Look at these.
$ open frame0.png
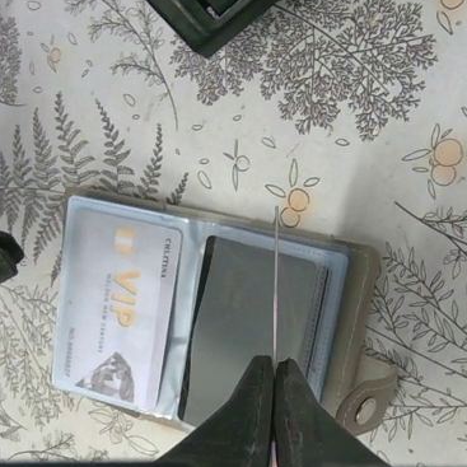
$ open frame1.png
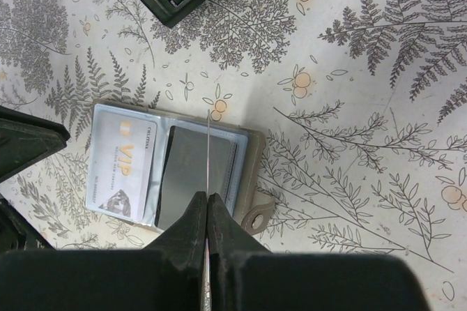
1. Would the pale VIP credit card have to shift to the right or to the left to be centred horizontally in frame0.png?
Right
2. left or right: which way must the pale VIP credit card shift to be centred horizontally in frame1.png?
Right
